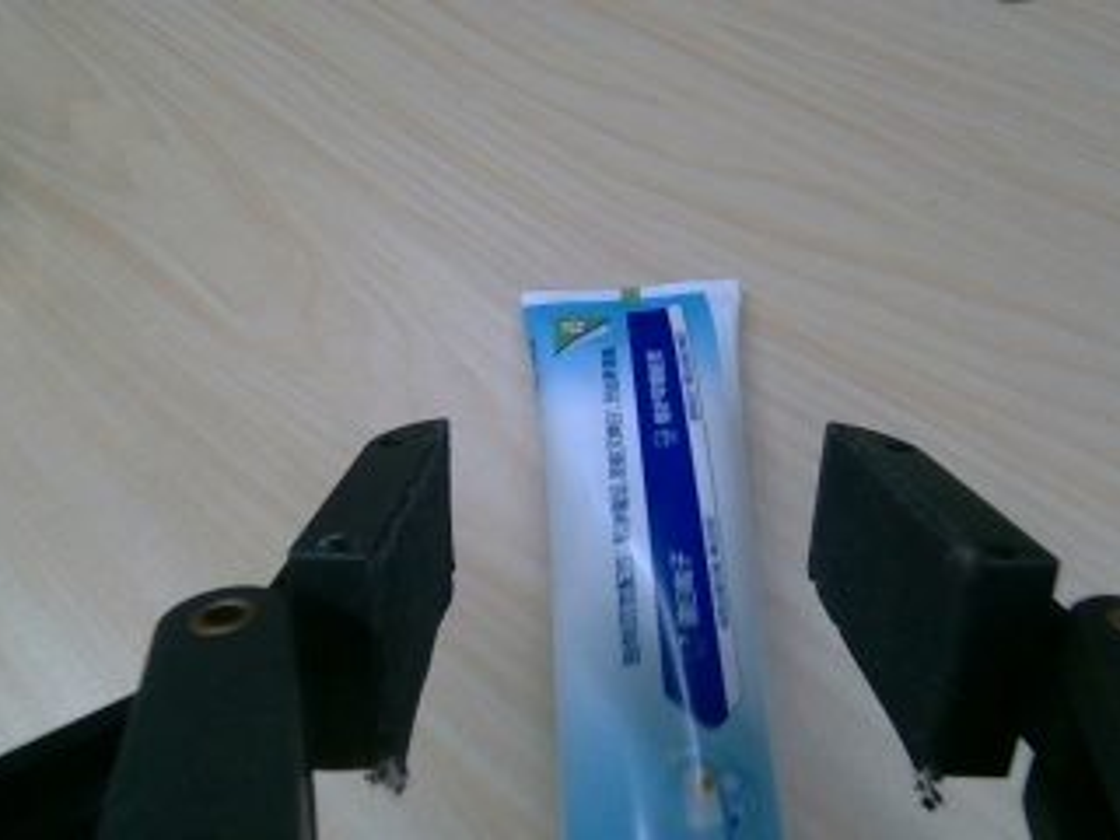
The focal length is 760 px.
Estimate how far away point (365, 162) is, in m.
0.25
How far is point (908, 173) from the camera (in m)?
0.23
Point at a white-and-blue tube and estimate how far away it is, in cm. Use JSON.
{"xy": [666, 747], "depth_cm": 14.2}
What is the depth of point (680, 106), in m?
0.25
